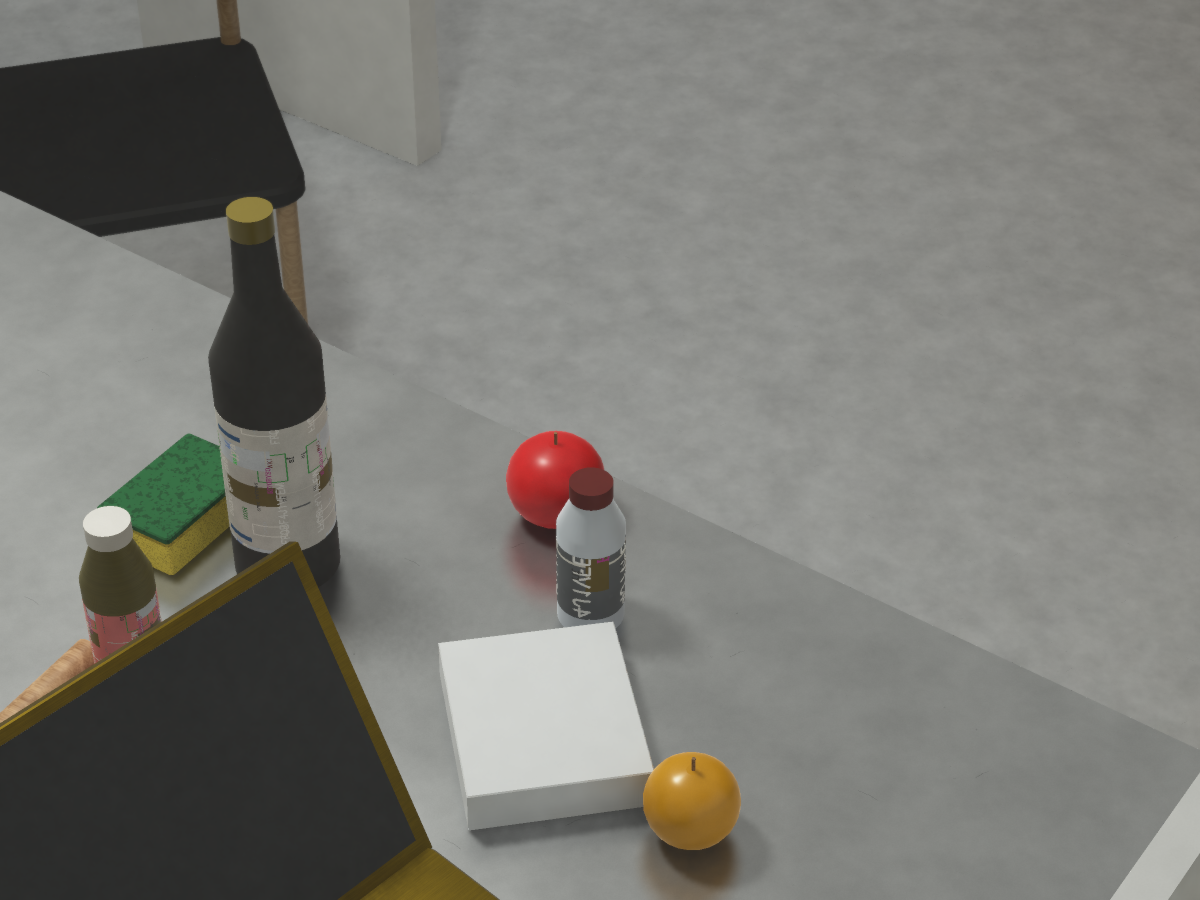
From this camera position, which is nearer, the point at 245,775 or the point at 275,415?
the point at 245,775

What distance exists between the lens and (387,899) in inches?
54.68

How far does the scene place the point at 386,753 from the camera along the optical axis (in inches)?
55.14

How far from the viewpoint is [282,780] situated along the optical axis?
4.437 feet

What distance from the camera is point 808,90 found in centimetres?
397.2

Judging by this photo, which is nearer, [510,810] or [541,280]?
[510,810]

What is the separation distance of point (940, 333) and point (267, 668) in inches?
86.97

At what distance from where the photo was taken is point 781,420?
325.0 centimetres

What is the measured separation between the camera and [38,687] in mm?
1509

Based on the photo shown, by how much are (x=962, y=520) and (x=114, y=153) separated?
122.4 cm

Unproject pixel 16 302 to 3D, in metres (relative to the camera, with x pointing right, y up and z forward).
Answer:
(-0.486, 0.123, 1.894)

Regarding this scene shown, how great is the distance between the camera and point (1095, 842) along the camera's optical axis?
1443 mm

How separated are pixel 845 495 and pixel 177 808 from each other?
6.267ft

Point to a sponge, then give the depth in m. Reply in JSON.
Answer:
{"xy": [176, 503], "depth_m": 1.639}

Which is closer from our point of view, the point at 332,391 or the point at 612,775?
the point at 612,775

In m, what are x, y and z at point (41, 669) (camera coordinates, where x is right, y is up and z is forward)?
(-0.383, -0.150, 1.559)

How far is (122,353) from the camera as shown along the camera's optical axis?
1840mm

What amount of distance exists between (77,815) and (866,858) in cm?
49.0
